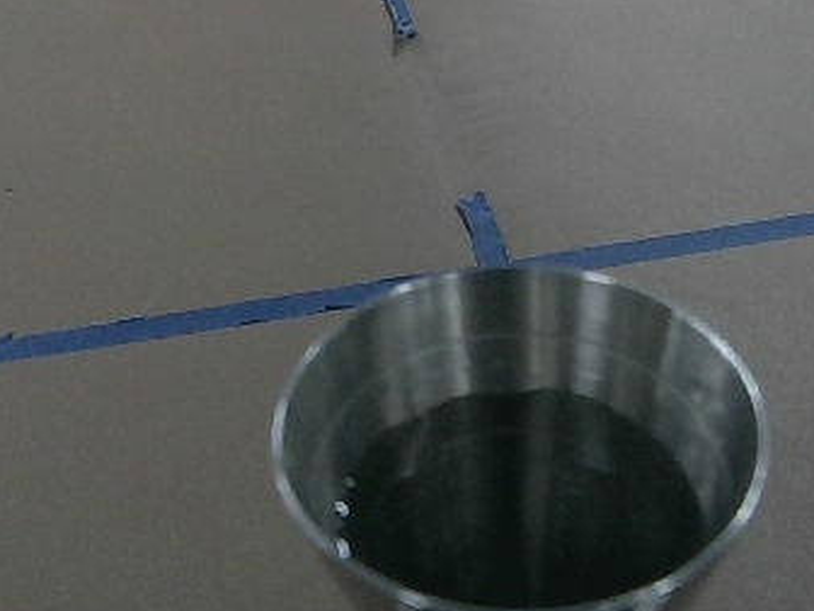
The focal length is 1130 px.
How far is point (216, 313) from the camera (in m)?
0.311
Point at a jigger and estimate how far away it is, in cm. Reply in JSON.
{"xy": [519, 454], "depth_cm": 18.9}
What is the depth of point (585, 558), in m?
0.185
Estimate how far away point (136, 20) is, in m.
0.482
